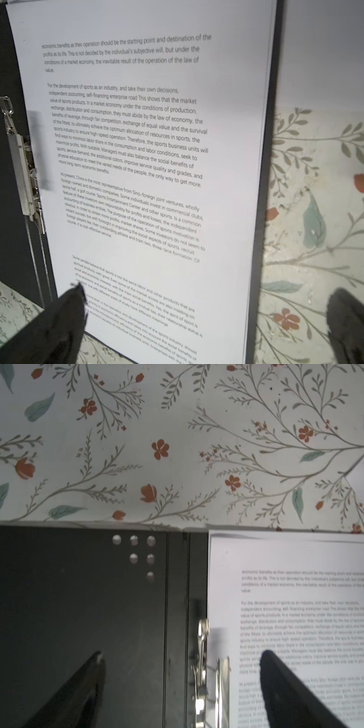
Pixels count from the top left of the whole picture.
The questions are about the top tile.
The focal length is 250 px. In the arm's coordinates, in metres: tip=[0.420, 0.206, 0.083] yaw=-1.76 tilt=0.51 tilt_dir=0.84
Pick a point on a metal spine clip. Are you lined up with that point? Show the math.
Metal spine clip: at (23, 172)
Spot straight below the gripper: (253, 225)
Offset right in the picture ≈ -0.208 m
Offset up in the picture ≈ 0.014 m
Picture right, in the arm's axes = (cos(yaw), sin(yaw)) = (cos(-1.76), sin(-1.76)) = (-0.188, -0.982)
Picture up, in the arm's axes = (-sin(yaw), cos(yaw)) = (0.982, -0.188)
Move = offset right · picture right + offset up · picture up = -0.208 · (-0.188, -0.982) + 0.014 · (0.982, -0.188) = (0.053, 0.202) m
Goal = tip + move = (0.420, 0.206) + (0.053, 0.202) = (0.473, 0.408) m
Length of the move = √(0.053² + 0.202²) = 0.209 m
Lined up (within 0.02 m)? 0.209 ≥ 0.02, so no
